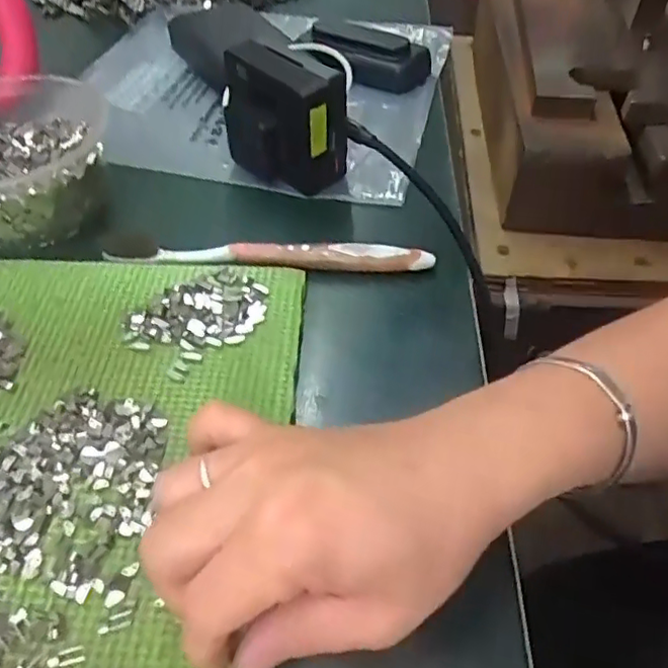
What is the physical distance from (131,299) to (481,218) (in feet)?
0.716

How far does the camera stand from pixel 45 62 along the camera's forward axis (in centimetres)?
65.1

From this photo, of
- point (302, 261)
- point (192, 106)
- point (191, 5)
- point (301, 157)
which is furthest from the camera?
point (191, 5)

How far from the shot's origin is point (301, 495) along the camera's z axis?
0.604 feet

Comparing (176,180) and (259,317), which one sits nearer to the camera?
(259,317)

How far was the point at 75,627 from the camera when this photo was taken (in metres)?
0.226

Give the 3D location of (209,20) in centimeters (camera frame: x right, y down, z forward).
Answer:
(-10.7, -26.8, 54.5)

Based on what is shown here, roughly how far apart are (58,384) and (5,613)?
104 millimetres

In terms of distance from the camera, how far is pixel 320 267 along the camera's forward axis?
0.355m

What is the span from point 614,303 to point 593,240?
4.3 cm

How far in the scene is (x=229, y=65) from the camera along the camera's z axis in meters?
0.387

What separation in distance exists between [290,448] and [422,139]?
30.0 centimetres

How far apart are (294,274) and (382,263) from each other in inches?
1.95

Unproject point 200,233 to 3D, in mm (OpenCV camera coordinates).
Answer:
(-86, -65, 412)

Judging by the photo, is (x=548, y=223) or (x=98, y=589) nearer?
(x=98, y=589)

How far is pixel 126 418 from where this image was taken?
0.910 ft

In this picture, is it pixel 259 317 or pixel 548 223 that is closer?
pixel 259 317

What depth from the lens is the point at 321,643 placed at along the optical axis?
0.203 metres

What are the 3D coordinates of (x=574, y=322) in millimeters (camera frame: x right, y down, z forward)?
(145, -7, 383)

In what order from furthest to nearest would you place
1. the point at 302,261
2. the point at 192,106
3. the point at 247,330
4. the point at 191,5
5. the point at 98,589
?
the point at 191,5 > the point at 192,106 > the point at 302,261 > the point at 247,330 > the point at 98,589

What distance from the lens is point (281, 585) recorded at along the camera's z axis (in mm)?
176

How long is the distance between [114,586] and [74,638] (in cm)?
2.0

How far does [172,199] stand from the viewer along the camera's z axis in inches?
16.45
